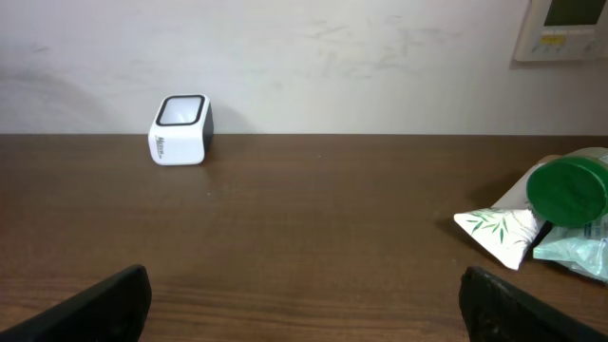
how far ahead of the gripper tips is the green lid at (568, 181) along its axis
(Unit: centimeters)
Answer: Looks like 20.1 cm.
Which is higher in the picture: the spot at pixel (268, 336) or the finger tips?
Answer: The finger tips are higher in the picture.
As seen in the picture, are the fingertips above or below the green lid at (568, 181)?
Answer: The fingertips appear below the green lid at (568, 181) in the picture.
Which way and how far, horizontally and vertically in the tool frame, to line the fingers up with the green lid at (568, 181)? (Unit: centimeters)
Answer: The gripper should go 26.4 cm to the right and 6.5 cm down.
